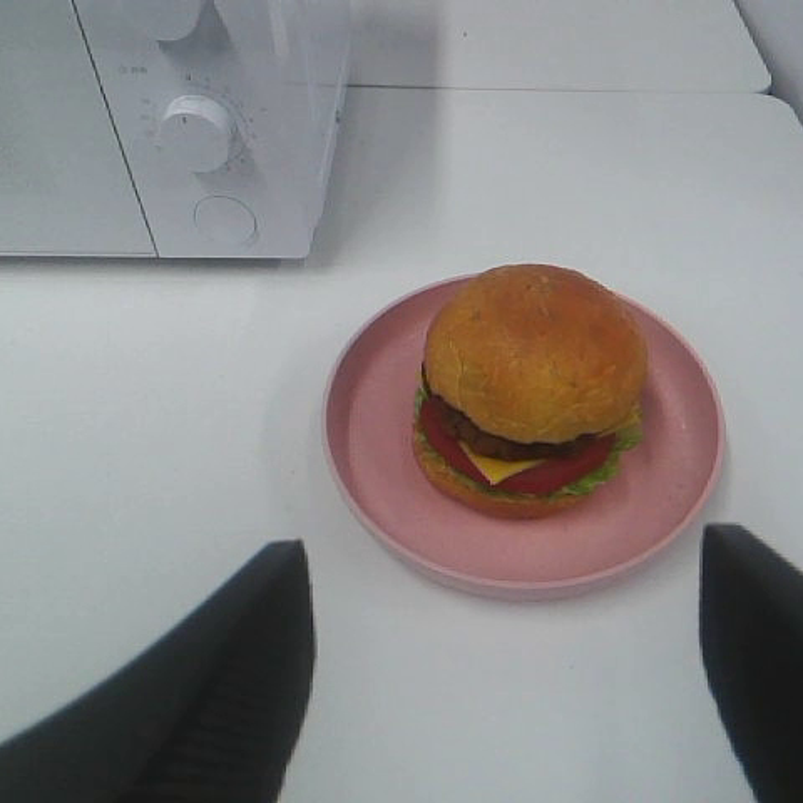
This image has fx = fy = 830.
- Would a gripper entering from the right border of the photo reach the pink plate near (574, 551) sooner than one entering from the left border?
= yes
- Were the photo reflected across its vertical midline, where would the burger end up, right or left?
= left
